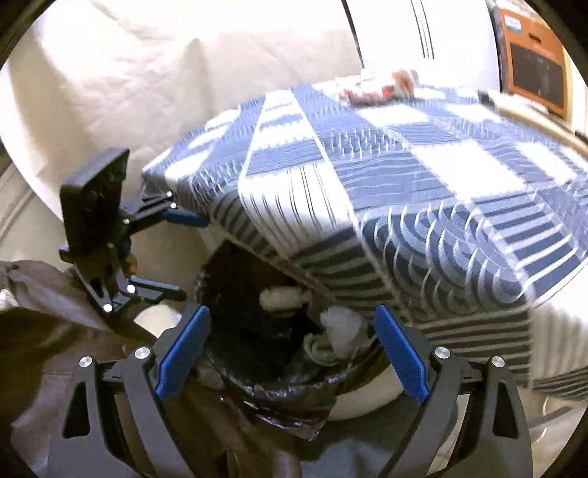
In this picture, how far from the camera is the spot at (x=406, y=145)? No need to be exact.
approximately 0.17 meters

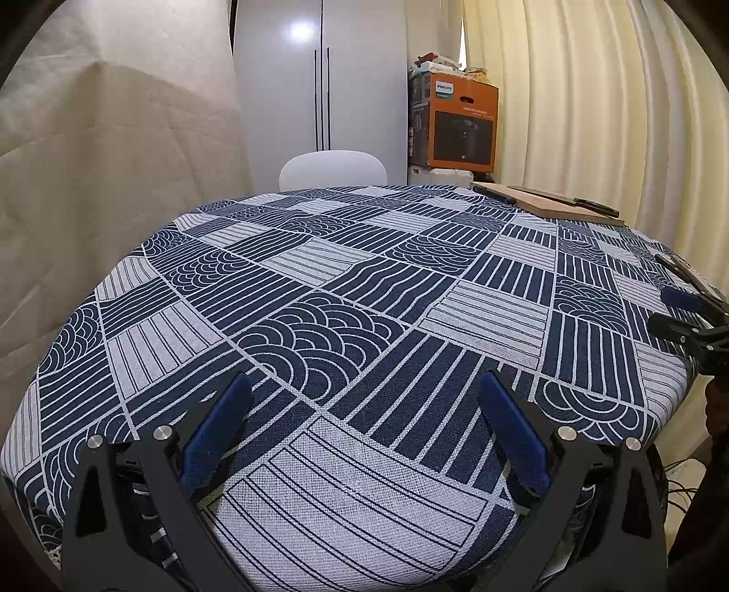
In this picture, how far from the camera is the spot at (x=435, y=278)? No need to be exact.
approximately 0.21 meters

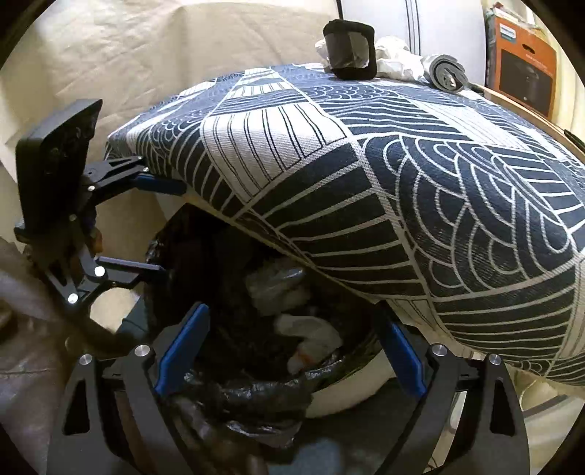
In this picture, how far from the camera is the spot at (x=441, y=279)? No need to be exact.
approximately 0.07 meters

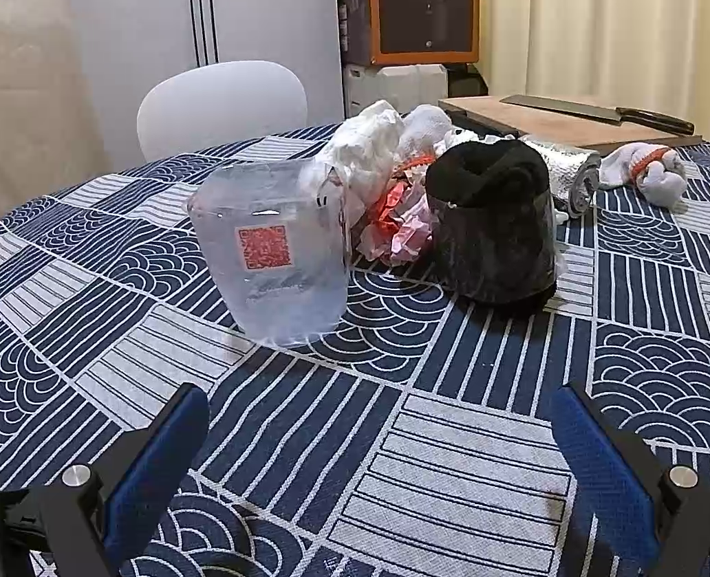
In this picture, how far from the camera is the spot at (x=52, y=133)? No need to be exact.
approximately 0.58 meters

